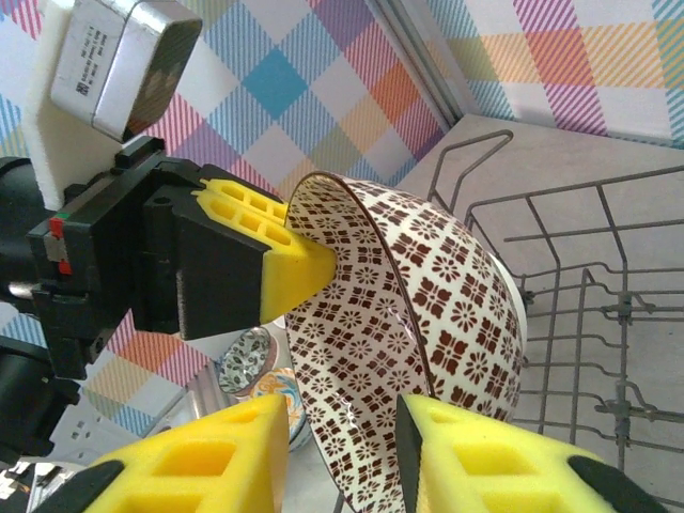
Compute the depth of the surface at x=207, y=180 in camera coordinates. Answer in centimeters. 17.8 cm.
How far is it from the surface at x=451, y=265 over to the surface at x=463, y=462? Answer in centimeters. 5.8 cm.
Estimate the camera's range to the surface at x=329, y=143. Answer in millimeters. 814 mm.
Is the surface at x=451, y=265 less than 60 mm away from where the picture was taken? No.
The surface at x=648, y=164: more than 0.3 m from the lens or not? Yes.
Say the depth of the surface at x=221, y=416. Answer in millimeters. 79 mm.
